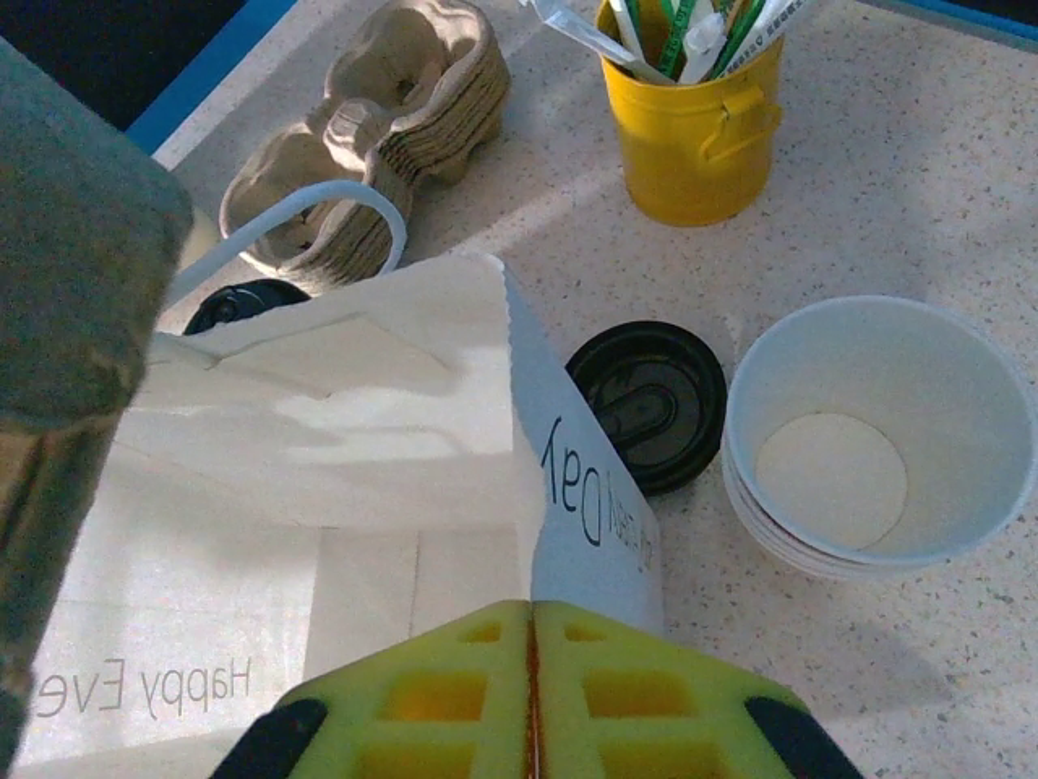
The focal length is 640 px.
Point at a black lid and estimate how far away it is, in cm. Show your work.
Position in the image: (651, 380)
Endpoints: (618, 326), (705, 467)
Apparent size = √((705 - 618)² + (467 - 326)²) = 166 px
Physical size ≈ 8.8 cm
Depth = focal length × physical size / apparent size = 640 × 8.8 / 166 = 33.9 cm
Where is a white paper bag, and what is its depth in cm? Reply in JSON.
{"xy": [373, 461], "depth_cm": 24.4}
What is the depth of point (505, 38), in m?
0.502
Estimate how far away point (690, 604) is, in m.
0.325
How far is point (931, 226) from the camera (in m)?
0.355
